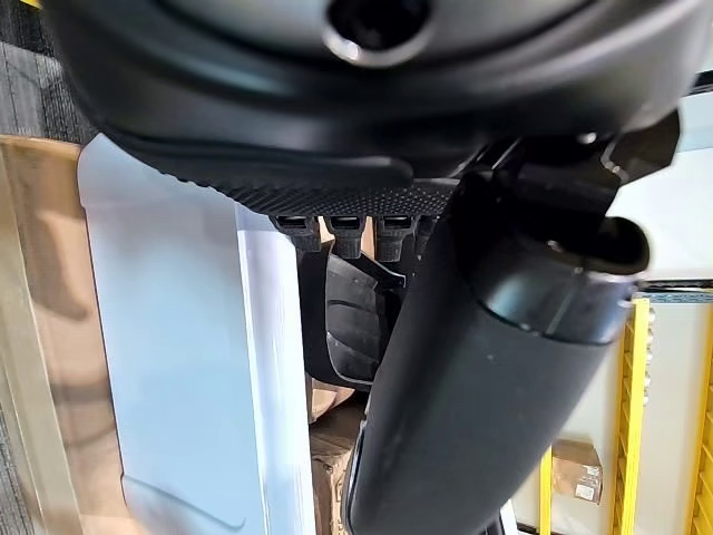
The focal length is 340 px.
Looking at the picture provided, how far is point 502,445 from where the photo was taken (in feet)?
0.25

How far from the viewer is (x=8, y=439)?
0.46m

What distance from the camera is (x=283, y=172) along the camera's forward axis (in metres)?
0.06

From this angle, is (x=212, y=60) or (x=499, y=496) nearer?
(x=212, y=60)

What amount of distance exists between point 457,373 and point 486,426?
0.051ft

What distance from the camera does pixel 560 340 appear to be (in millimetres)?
61

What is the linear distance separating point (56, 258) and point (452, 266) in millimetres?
501

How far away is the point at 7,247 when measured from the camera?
16.25 inches

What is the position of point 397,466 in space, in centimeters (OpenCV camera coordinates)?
(0.6, 4.7, 8.5)

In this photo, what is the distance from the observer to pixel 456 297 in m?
0.06

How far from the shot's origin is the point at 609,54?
0.04m

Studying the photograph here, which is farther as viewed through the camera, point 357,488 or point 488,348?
point 357,488

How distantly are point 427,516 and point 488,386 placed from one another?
4.7 cm

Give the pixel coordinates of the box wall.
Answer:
[168,334]

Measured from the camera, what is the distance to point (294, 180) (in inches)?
2.49

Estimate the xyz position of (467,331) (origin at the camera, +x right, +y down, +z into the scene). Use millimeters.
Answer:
(18, 10, 64)

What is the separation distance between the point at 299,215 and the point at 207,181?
4.1 centimetres

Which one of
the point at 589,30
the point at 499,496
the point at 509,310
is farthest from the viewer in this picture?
the point at 499,496
